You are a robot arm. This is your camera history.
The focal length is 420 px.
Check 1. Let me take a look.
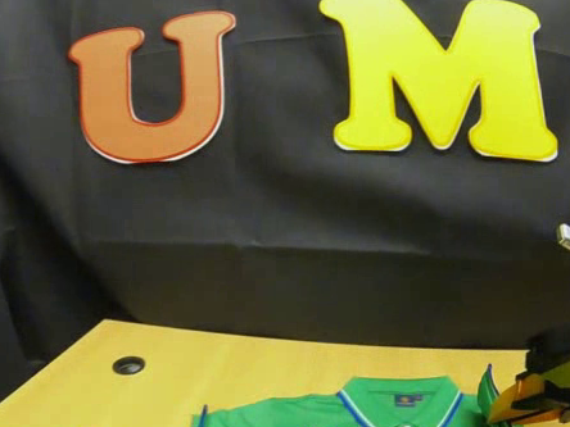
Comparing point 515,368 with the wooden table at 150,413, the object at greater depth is point 515,368.
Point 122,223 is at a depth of 0.657 meters.
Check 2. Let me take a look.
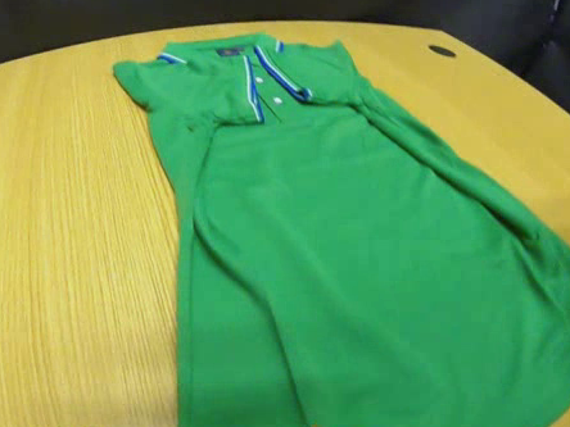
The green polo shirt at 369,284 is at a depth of 0.259 meters.
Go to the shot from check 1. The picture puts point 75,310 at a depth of 0.725 meters.
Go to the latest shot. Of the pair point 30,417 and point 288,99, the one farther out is point 288,99.
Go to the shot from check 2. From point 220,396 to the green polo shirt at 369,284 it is 0.124 meters.
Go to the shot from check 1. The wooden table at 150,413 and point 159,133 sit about 0.478 meters from each other.
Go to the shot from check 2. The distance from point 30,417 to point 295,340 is 0.161 meters.
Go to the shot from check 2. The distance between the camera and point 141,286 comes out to 0.241 meters.
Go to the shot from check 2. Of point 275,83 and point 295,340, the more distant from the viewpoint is point 275,83.
